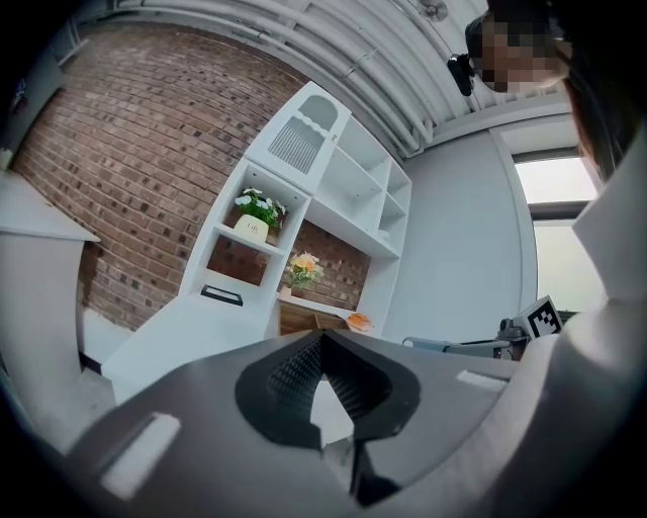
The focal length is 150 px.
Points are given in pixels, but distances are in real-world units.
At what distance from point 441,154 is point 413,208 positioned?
790 millimetres

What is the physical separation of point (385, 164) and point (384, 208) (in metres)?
0.318

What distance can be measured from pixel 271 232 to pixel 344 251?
53.8cm

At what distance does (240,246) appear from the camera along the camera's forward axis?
2.397ft

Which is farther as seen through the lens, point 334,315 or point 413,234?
point 413,234

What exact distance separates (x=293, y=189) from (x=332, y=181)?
0.472 metres

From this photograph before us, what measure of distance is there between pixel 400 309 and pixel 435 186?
1.235 meters

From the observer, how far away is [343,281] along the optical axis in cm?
110.6

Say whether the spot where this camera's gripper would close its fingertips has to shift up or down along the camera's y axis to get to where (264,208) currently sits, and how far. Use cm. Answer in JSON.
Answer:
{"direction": "up", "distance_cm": 22.9}

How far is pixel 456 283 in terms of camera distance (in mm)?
888

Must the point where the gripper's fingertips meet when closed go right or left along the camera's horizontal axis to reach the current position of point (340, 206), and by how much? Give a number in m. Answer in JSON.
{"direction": "right", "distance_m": 0.102}

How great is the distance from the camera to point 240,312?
457mm

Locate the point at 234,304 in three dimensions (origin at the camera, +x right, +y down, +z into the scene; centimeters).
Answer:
(-32.3, 17.2, 49.4)

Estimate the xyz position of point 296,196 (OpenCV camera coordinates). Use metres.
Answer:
(-0.109, -0.244, 0.594)

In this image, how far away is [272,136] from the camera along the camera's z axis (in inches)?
18.98

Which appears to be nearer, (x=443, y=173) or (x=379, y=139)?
(x=443, y=173)

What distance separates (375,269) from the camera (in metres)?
1.072

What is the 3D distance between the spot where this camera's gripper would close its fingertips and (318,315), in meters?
0.294

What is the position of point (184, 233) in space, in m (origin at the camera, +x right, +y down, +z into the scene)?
(-0.667, -0.112, 0.580)

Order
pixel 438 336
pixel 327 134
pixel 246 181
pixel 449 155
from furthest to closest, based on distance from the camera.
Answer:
pixel 449 155
pixel 438 336
pixel 327 134
pixel 246 181

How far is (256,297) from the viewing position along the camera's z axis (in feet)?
2.167

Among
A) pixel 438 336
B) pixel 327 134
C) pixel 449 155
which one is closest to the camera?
pixel 327 134

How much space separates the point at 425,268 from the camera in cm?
111.7

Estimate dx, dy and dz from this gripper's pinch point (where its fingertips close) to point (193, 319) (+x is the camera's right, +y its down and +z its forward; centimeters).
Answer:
(-32.2, 9.8, 17.8)

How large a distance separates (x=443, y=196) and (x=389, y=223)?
69.1 cm

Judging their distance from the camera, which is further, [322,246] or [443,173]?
[443,173]

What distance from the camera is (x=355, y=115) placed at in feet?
3.918
